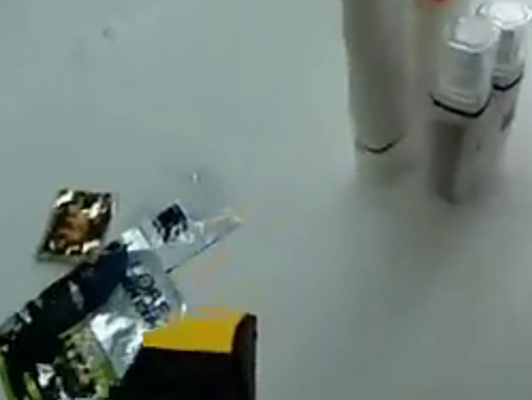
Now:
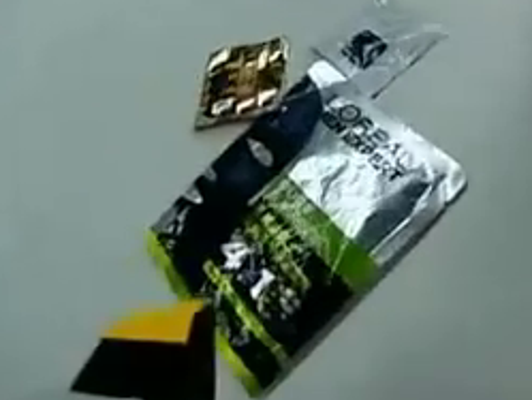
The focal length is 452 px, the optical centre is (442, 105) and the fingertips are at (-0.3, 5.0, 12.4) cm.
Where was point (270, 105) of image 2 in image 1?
[90, 255]
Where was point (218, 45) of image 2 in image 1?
[66, 187]
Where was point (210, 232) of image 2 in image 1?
[31, 351]
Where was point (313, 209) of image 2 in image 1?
[103, 357]
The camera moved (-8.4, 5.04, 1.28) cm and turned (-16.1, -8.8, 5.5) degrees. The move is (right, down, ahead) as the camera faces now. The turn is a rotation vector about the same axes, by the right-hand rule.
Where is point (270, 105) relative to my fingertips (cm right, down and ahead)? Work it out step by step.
Match in image 1: (90, 255)
Lens distortion: too large to triangulate
Estimated depth ~ 26.3 cm
Right of the camera ~ -10.6 cm
Down from the camera ~ 0.0 cm
From the fingertips = (right, down, depth) - fingertips = (-10.6, 0.0, 26.3) - (-0.3, 5.0, 12.4) = (-10.3, -5.0, 13.9) cm
Between the fingers? no
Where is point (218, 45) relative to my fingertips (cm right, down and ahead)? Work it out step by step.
Match in image 1: (66, 187)
Lens distortion: too large to triangulate
Estimated depth ~ 29.8 cm
Right of the camera ~ -16.3 cm
Down from the camera ~ -4.3 cm
From the fingertips = (right, down, depth) - fingertips = (-16.3, -4.3, 29.8) - (-0.3, 5.0, 12.4) = (-16.0, -9.3, 17.4) cm
Between the fingers? no
